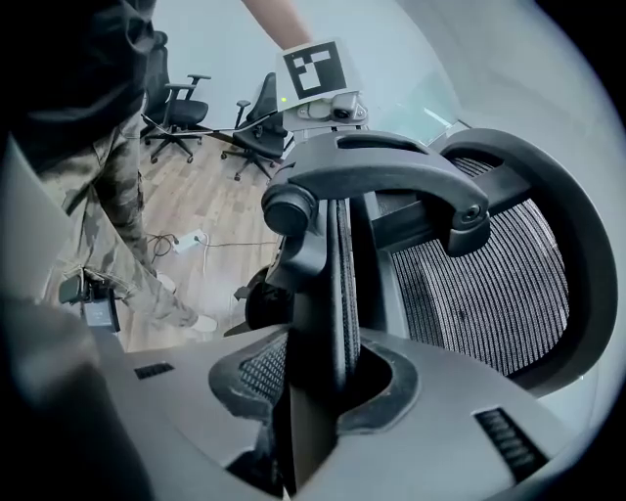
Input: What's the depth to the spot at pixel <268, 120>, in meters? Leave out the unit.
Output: 1.270
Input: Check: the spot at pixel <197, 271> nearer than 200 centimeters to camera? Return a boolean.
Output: true
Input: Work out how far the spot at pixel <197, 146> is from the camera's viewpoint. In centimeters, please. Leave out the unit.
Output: 117.6
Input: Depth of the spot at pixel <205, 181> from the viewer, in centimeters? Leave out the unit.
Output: 109.7
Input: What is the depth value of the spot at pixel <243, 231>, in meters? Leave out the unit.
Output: 1.118
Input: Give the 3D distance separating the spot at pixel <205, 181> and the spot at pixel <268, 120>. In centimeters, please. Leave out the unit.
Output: 93.4
